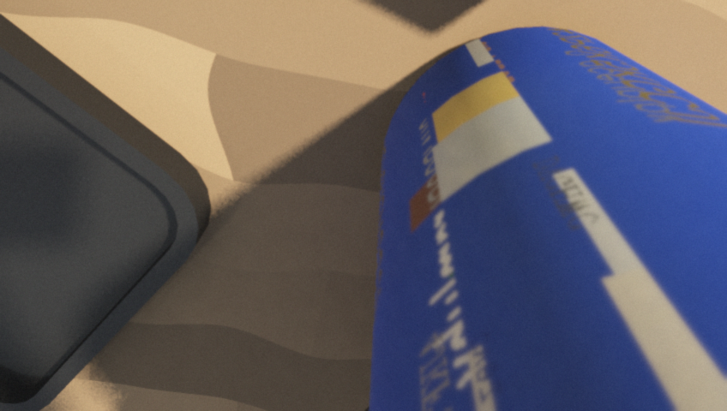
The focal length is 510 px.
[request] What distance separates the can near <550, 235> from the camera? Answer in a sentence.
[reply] It's 46 millimetres away.
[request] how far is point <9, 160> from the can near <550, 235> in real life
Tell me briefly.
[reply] ~141 millimetres
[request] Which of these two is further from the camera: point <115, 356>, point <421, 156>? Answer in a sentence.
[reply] I think point <115, 356>.
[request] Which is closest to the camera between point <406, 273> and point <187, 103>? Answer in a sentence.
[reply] Point <406, 273> is closer to the camera.
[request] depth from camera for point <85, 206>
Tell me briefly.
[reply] About 140 millimetres.
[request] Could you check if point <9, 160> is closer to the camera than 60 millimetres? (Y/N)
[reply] N
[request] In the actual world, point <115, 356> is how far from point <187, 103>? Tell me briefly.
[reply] ~96 millimetres
